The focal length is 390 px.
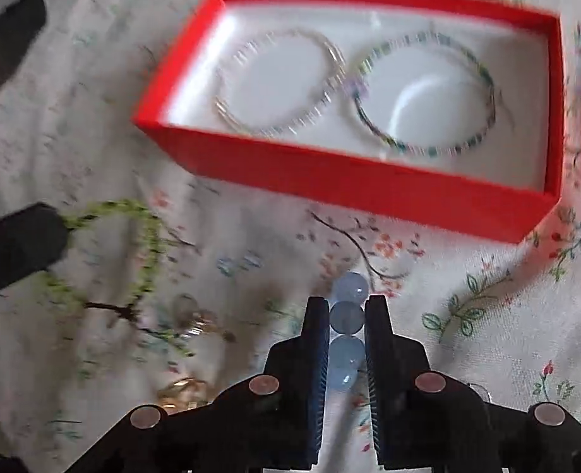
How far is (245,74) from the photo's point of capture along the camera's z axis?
6.82 inches

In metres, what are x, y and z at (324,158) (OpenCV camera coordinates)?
(0.011, -0.026, 0.129)

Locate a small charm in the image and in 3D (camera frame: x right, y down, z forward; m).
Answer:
(189, 317), at (-0.051, 0.040, 0.189)

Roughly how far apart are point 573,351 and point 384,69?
0.486 feet

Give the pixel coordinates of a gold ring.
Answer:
[183,393]

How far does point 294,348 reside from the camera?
87 millimetres

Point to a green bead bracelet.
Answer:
(146, 250)

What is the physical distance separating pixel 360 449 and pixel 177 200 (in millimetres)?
152

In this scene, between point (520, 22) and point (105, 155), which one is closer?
point (520, 22)

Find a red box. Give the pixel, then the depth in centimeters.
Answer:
(360, 176), 13.3 centimeters

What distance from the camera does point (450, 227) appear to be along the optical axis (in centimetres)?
15.0

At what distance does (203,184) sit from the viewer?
0.671 feet

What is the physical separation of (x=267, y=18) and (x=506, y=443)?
0.652 ft

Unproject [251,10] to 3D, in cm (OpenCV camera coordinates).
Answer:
(-2.4, -11.7, 17.8)

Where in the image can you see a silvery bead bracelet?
(336, 61)

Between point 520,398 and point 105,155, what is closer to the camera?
point 520,398

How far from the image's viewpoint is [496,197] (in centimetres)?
11.1

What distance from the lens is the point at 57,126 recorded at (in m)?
0.288

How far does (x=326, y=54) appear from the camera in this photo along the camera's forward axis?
16.3 cm

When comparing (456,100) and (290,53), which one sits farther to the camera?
(290,53)

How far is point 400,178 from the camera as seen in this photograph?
123 millimetres

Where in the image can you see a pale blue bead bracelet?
(345, 317)

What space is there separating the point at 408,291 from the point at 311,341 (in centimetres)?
8.2
